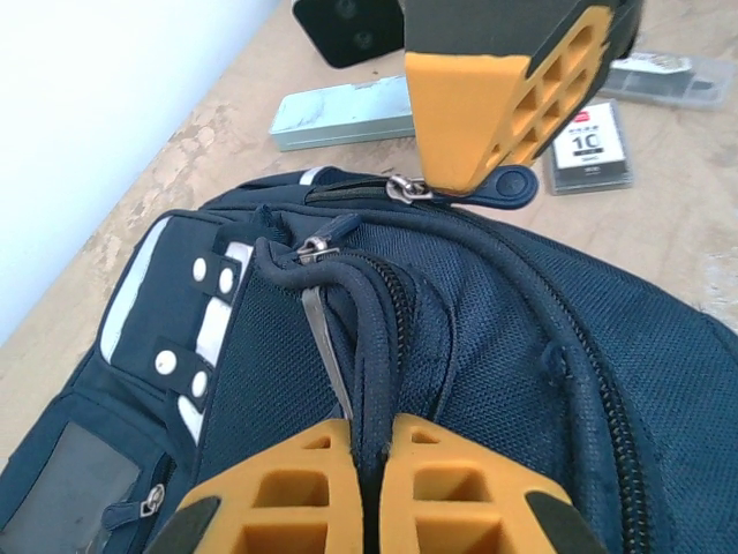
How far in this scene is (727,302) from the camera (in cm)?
26.5

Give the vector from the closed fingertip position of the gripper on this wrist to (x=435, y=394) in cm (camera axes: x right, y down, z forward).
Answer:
(1.7, -0.4, 1.9)

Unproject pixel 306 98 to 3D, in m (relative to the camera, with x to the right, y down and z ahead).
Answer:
(-0.062, -0.188, 0.481)

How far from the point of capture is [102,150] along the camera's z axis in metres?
0.550

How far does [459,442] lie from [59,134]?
59.1 centimetres

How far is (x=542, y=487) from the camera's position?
0.064 meters

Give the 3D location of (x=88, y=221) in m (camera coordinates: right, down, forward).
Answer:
(-0.342, -0.066, 0.553)

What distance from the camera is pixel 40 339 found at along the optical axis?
0.443m

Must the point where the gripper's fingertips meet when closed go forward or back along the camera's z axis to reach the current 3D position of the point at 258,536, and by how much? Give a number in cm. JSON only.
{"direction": "back", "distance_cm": 3.4}

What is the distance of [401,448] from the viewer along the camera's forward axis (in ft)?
0.249

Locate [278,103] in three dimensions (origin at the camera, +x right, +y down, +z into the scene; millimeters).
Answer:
(-103, -206, 541)

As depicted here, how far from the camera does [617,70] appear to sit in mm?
371

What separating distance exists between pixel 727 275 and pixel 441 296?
249 mm

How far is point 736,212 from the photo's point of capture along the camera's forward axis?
0.959 feet

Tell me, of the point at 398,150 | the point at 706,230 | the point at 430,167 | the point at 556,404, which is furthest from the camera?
the point at 398,150

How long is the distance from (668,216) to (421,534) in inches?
12.92

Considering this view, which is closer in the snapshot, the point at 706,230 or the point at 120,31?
the point at 706,230

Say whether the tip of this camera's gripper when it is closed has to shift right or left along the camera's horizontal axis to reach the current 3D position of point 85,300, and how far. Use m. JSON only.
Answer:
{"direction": "left", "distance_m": 0.285}

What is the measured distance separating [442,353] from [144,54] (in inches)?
24.53

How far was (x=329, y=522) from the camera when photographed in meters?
0.058

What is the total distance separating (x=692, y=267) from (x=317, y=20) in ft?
0.878

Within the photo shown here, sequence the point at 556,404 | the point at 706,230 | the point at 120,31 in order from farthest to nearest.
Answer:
the point at 120,31 → the point at 706,230 → the point at 556,404

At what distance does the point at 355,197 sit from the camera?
172 mm

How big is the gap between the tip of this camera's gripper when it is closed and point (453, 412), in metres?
0.028

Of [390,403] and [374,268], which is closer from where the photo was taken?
[390,403]

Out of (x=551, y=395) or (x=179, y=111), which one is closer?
(x=551, y=395)

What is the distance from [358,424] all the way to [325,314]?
0.042 meters
